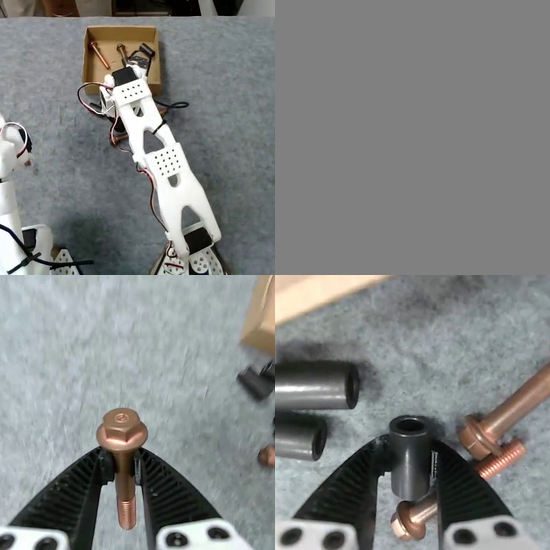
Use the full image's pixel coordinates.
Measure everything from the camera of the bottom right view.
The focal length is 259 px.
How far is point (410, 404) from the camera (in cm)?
10.5
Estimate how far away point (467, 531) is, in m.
0.077
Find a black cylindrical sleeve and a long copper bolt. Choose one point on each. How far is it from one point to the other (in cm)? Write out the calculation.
Black cylindrical sleeve: at (410, 458), depth ≈ 9.9 cm
Long copper bolt: at (530, 399), depth ≈ 9.2 cm
Gap across the image ≈ 4.8 cm
Depth gap = 9.9 − 9.2 = 0.7 cm
Distance = √(gap across the image² + depth gap²) = √(4.8² + 0.7²) = 4.9 cm
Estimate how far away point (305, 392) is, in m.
0.089
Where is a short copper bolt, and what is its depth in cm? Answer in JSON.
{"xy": [408, 523], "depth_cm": 12.1}
